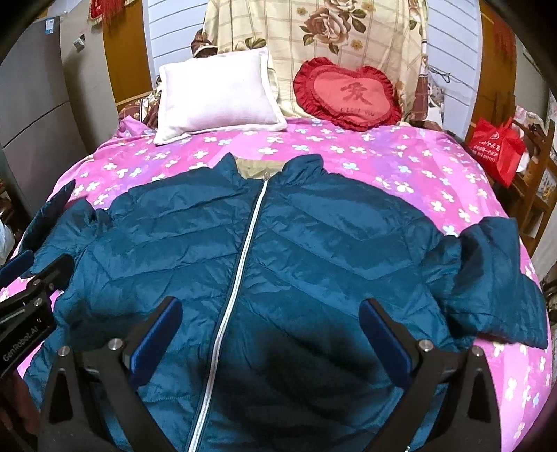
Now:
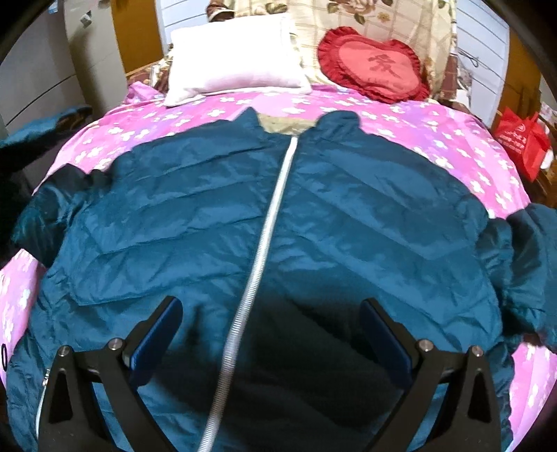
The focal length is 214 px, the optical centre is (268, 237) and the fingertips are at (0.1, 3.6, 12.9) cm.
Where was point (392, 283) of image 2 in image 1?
[334, 299]
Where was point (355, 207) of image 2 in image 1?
[309, 242]
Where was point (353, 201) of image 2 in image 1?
[308, 237]
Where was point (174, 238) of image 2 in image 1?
[171, 269]
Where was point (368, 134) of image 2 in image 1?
[329, 174]
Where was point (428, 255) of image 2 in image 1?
[370, 276]
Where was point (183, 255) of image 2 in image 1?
[179, 282]
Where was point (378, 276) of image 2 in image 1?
[324, 294]
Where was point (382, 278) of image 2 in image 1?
[326, 296]
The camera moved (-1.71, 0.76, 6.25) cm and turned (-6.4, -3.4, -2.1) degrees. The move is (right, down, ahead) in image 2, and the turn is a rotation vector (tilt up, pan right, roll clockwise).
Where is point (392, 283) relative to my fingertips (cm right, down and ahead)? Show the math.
Same point in image 1: (334, 299)
Lens distortion: too large to triangulate
Depth by eye ≈ 14.1 cm
Right of the camera ≈ 9.4 cm
Down from the camera ≈ 3.5 cm
Offset = (right, down, depth) − fingertips = (9.4, 3.5, 14.1) − (0.1, 3.6, 12.9) = (9.3, -0.1, 1.2) cm
If I closed now, would that point be between the fingertips? no
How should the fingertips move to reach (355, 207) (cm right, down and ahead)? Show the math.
Same point in image 1: (309, 242)
Lens distortion: too large to triangulate
Depth by eye ≈ 18.7 cm
Right of the camera ≈ 8.1 cm
Down from the camera ≈ -2.8 cm
Offset = (right, down, depth) − fingertips = (8.1, -2.8, 18.7) − (0.1, 3.6, 12.9) = (8.0, -6.4, 5.8) cm
If I closed now, would that point be between the fingertips? no
